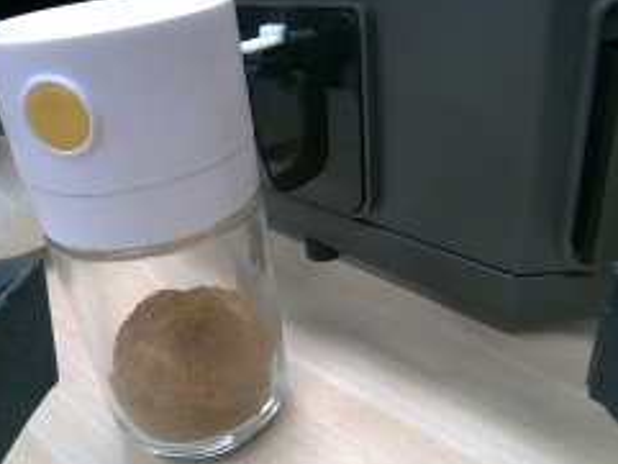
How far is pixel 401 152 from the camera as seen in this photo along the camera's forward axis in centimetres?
19.6

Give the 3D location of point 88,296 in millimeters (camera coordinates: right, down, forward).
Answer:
(-54, 16, 132)

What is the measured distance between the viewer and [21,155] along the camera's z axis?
0.115m

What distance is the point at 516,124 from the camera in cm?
16.2

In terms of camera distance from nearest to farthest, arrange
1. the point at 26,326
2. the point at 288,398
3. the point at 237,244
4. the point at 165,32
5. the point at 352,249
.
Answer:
the point at 26,326 < the point at 165,32 < the point at 237,244 < the point at 288,398 < the point at 352,249

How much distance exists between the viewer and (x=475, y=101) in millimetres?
168

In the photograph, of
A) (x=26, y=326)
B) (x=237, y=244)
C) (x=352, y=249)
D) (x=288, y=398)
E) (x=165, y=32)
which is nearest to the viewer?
(x=26, y=326)

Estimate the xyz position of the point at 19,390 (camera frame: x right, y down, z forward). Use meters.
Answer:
(-0.042, 0.023, 0.077)

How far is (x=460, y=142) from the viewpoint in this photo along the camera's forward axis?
178 mm

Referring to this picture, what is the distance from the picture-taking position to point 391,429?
171 mm

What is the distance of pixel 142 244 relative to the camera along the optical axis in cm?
12.2

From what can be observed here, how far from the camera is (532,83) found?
6.04 inches

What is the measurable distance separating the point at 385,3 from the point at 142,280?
11.3 cm

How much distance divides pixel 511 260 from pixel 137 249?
0.119 metres

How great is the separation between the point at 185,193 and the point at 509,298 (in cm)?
12.0

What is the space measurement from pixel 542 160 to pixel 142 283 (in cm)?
11.4

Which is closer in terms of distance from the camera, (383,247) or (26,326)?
(26,326)

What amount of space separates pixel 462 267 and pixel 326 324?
5.5 cm

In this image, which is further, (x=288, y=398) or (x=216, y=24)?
(x=288, y=398)

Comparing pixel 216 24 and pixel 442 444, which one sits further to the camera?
pixel 442 444

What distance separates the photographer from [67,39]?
0.324 feet

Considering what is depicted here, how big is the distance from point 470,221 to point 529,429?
6.6 cm

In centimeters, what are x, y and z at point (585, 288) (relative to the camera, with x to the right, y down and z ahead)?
(8.8, 1.8, 18.5)
